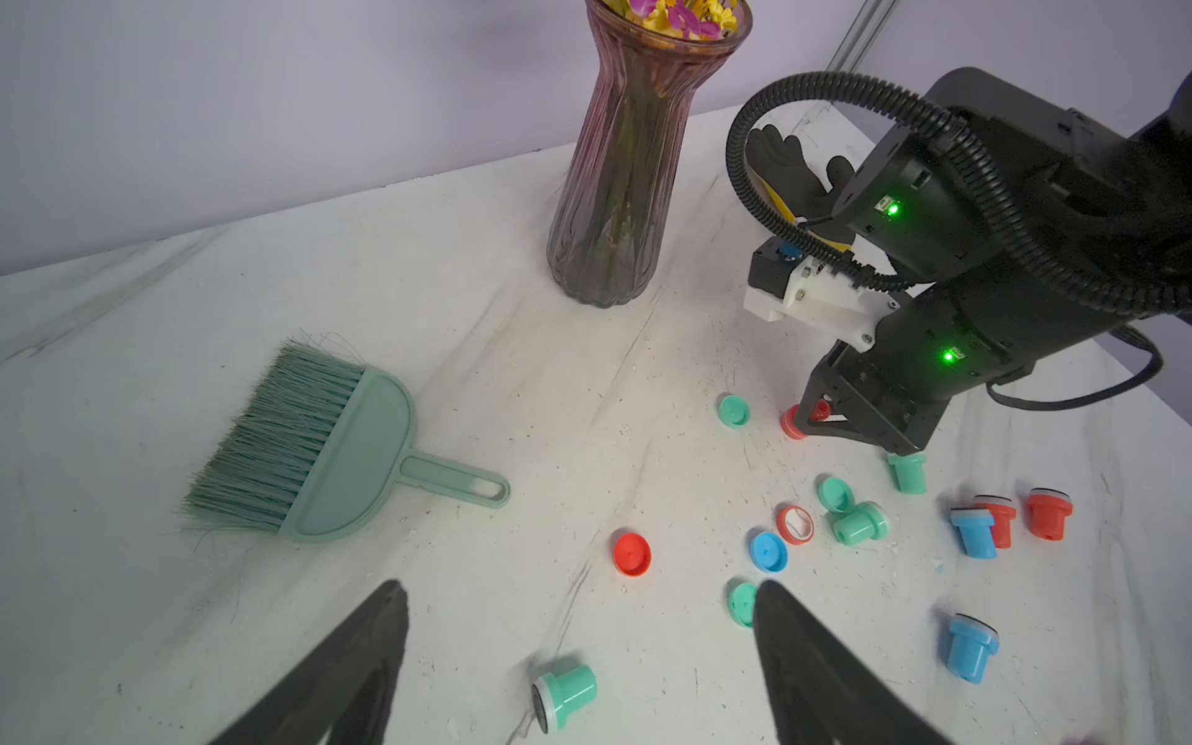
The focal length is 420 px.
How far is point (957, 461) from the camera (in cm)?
38.2
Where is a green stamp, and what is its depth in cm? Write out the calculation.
Position in the image: (568, 697)
Endpoints: (533, 707), (597, 692)
Size in pixels = √((597 - 533)² + (707 - 692)²) = 66 px
Physical size ≈ 3.7 cm
Distance = focal length · physical size / size in pixels = 420 · 3.7 / 66 = 23.5 cm
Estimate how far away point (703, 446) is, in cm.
34.7
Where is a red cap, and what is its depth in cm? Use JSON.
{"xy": [631, 554], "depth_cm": 29.7}
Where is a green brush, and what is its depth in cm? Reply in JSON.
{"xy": [322, 451], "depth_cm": 28.8}
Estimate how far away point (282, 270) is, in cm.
35.8
